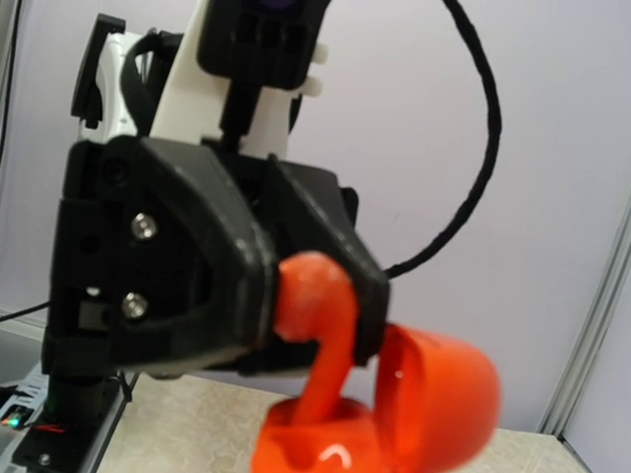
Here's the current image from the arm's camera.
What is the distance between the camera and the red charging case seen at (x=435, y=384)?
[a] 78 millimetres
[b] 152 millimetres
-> a
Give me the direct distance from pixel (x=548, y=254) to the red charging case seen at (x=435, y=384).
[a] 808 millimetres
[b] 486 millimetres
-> a
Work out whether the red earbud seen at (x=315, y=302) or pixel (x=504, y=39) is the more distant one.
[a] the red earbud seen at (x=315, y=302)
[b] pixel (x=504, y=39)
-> b
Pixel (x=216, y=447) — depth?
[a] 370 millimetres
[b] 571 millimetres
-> b
